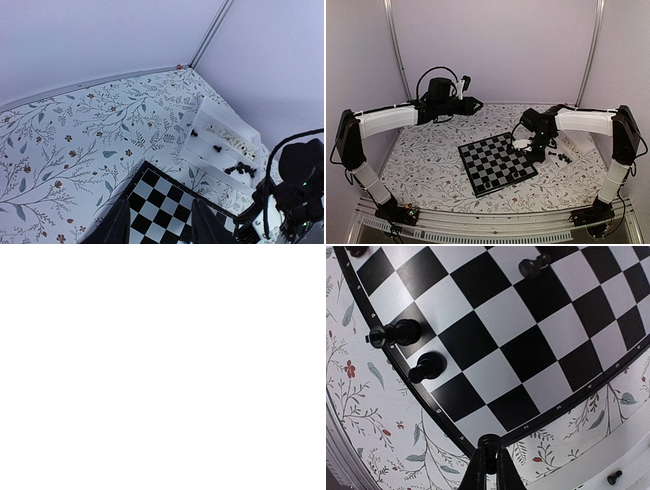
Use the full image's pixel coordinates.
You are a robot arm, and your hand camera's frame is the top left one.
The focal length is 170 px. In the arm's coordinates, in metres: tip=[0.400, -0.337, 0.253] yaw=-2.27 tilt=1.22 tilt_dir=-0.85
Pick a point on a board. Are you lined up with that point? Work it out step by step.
Board: pixel (167, 201)
Spot straight below the gripper: (111, 232)
Error right in the picture ~ 0.103 m
Error up in the picture ~ 0.072 m
Picture right, in the arm's axes = (cos(yaw), sin(yaw)) = (cos(-2.27), sin(-2.27)) = (-0.644, -0.765)
Picture up, in the arm's axes = (-sin(yaw), cos(yaw)) = (0.765, -0.644)
Move = error right * picture right + error up * picture up = 0.103 * (-0.644, -0.765) + 0.072 * (0.765, -0.644) = (-0.011, -0.125) m
Target = tip + move = (0.400, -0.337) + (-0.011, -0.125) = (0.389, -0.462) m
Length of the move = sqrt((-0.011)**2 + (-0.125)**2) = 0.125 m
Lined up (within 0.02 m)? 0.125 >= 0.02, so no
